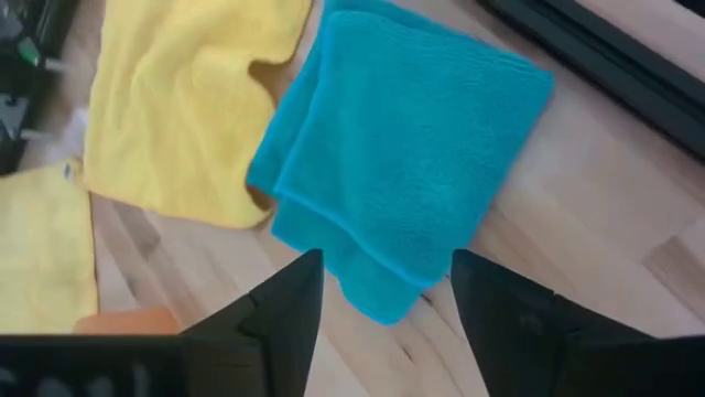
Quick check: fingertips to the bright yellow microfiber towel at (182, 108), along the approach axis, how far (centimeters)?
Looks like 23.2 cm.
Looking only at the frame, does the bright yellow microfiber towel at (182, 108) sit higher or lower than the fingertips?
The bright yellow microfiber towel at (182, 108) is higher in the frame.
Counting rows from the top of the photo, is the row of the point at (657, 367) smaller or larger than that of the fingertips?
The row number is larger for the point at (657, 367).
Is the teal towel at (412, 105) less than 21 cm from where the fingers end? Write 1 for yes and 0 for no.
1
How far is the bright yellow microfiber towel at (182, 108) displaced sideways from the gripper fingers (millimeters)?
166 mm left, roughly.
